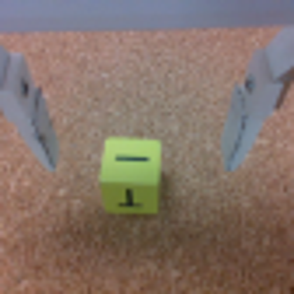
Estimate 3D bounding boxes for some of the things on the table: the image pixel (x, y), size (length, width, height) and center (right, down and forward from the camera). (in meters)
yellow-green cube: [131, 166]; [0.063, 0.034, 0.036]; [-0.007, 0.008, 0.238] m

